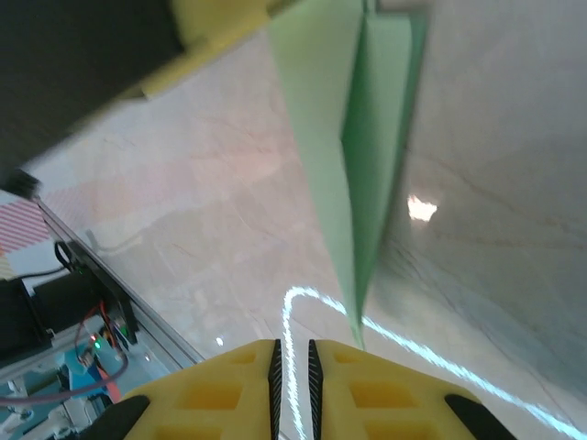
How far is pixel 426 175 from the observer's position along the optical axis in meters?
0.09

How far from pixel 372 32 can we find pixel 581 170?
5.3cm

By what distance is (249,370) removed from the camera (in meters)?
0.07

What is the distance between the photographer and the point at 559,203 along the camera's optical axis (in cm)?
7.0

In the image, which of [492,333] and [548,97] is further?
[492,333]

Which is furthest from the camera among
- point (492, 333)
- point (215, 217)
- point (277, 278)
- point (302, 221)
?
point (215, 217)

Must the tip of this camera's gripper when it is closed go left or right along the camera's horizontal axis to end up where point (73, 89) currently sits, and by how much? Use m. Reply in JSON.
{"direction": "left", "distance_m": 0.029}

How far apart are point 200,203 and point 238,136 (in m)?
0.06

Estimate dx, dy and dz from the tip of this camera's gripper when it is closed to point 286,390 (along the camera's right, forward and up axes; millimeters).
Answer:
(-3, 92, -52)

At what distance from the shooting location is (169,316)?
0.962 feet

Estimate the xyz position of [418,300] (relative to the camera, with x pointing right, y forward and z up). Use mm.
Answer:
(37, 104, -23)

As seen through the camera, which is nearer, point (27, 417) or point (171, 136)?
point (171, 136)

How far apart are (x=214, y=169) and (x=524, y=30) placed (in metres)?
0.12

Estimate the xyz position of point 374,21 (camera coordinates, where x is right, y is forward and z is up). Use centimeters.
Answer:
(2.0, 8.4, 4.7)

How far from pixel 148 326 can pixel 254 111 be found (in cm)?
30.4

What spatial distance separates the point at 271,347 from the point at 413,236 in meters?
0.05

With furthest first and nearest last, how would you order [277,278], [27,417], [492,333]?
[27,417]
[277,278]
[492,333]

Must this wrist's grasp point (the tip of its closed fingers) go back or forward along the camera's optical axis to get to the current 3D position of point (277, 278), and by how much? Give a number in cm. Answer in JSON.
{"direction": "forward", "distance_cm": 6.1}

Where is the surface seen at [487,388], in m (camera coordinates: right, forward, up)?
(0.054, 0.097, -0.046)

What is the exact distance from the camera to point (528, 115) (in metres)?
0.07

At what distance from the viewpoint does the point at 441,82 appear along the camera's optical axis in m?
0.08

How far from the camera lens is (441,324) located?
0.332ft

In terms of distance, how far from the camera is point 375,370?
7.0 centimetres

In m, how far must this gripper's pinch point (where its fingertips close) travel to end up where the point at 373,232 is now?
0.04

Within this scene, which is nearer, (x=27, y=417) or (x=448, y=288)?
(x=448, y=288)

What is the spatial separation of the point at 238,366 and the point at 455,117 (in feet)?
0.23

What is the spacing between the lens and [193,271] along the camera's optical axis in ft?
0.72
